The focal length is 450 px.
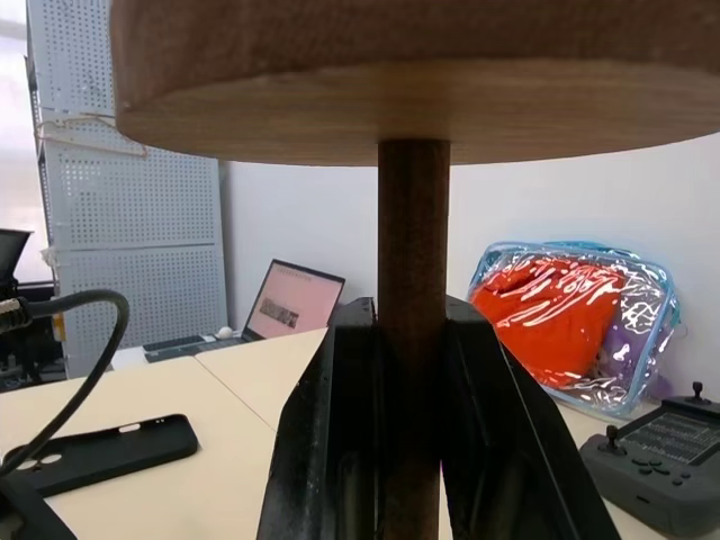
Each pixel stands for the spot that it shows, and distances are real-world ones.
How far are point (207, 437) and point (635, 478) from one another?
38.7 cm

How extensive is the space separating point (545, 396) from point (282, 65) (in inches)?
2.21

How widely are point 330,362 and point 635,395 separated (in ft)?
1.734

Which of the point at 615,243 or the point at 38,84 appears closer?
the point at 615,243

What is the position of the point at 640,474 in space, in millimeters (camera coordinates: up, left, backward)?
(-159, -222, -341)

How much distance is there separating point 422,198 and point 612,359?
1.767ft

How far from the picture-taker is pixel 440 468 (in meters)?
0.077

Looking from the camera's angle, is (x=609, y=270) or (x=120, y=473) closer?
(x=120, y=473)

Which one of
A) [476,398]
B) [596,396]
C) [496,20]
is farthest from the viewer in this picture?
[596,396]

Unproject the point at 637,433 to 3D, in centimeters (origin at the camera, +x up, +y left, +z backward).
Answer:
(-15.4, -26.5, -41.2)

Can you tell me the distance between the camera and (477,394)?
62mm

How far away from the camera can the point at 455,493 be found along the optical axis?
66mm

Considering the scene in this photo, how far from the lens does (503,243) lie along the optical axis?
2.307 ft

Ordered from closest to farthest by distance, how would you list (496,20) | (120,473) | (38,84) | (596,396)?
1. (496,20)
2. (120,473)
3. (596,396)
4. (38,84)

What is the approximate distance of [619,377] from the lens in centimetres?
49.7

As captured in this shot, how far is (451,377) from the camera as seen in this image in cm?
6.8

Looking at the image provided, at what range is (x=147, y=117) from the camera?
6.1 centimetres

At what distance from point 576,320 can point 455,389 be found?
0.559 meters

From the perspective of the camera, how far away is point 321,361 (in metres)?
0.070

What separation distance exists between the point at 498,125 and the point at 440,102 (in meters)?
0.013

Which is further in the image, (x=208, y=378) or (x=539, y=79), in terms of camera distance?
(x=208, y=378)

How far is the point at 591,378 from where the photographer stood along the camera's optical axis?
51.6cm

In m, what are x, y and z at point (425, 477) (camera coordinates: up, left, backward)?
(-0.036, -0.012, -0.076)
